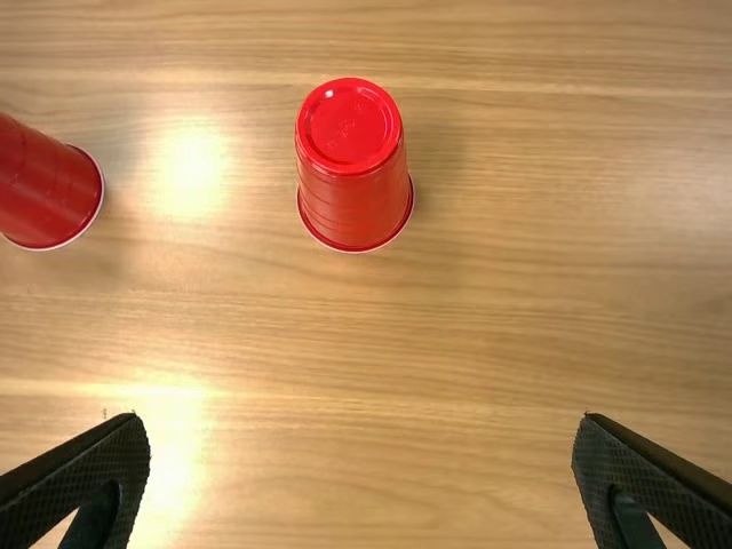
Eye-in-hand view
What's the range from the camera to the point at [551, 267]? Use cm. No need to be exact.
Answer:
35
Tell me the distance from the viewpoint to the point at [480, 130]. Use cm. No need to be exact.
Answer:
37
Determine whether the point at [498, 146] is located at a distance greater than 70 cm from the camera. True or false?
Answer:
false
